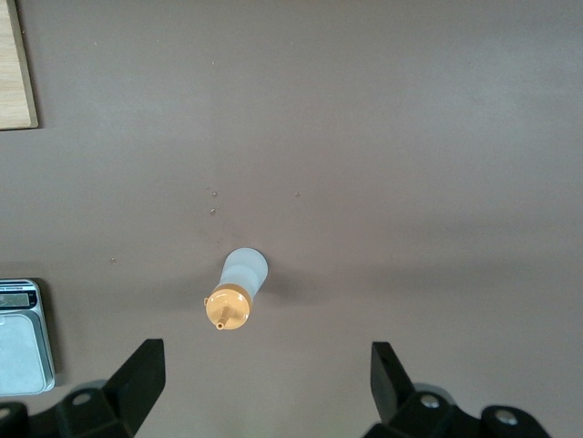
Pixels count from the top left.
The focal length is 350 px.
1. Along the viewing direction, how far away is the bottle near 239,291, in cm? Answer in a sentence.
The bottle near 239,291 sits about 42 cm away.
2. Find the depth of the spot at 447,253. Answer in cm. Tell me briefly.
About 57 cm from the camera.
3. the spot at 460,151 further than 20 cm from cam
Yes.
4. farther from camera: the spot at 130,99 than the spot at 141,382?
Yes.
